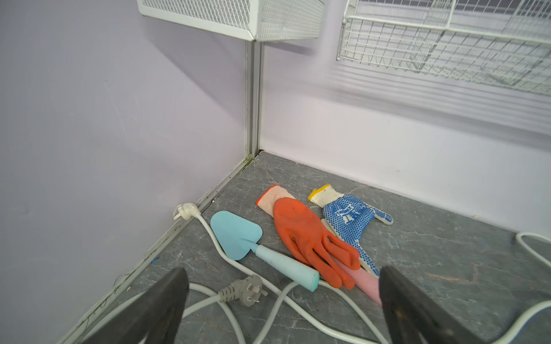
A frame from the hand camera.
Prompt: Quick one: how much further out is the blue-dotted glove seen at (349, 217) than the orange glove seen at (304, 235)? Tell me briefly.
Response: Roughly 7.1 cm.

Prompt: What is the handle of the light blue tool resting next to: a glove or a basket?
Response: A glove.

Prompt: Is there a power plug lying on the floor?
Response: Yes, a power plug is lying on the floor.

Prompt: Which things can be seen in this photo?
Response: There are an orange glove, a blue-dotted glove, a light blue trowel, white cables with plugs, wire baskets and pale walls.

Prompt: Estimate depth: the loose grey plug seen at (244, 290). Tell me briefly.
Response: Close to 24.9 cm.

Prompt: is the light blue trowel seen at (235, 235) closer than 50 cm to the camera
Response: yes

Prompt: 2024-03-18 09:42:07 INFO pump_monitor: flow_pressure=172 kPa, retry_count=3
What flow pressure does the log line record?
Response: The log line records a flow pressure of 172 kPa.

